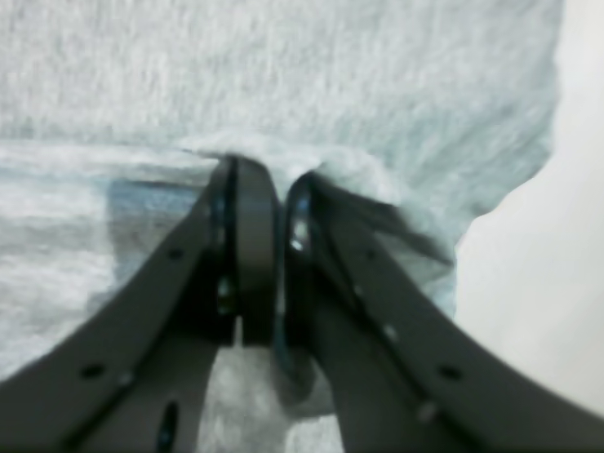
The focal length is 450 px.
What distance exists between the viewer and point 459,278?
18.3 centimetres

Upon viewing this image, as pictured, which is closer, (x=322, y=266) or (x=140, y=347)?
(x=140, y=347)

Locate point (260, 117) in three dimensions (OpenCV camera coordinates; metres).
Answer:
(-0.014, -0.037, 0.149)

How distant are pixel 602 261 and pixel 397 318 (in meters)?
0.18

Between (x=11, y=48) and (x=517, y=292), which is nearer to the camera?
(x=11, y=48)

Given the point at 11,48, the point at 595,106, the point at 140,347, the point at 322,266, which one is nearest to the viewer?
the point at 140,347

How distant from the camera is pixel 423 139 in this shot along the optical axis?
16.1cm

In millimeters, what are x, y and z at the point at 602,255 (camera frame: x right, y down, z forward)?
(133, 13, 200)

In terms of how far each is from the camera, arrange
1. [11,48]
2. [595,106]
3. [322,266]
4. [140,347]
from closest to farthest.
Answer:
[140,347]
[322,266]
[11,48]
[595,106]

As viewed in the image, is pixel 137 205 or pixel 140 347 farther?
pixel 137 205

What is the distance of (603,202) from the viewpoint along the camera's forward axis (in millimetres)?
193

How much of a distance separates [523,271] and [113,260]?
0.527 feet

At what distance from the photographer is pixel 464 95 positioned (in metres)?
0.16

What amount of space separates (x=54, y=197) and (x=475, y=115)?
5.64 inches

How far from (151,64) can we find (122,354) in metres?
0.10

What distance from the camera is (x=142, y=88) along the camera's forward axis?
139 millimetres

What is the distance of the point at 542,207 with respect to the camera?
0.19 meters

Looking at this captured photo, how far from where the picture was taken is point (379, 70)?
15.4 centimetres

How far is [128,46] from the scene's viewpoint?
0.14m

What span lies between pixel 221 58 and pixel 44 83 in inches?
2.12

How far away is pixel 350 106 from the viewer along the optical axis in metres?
0.15

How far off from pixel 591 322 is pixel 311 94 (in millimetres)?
167

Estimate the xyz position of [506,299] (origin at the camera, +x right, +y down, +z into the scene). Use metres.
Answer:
(0.087, 0.031, 0.192)
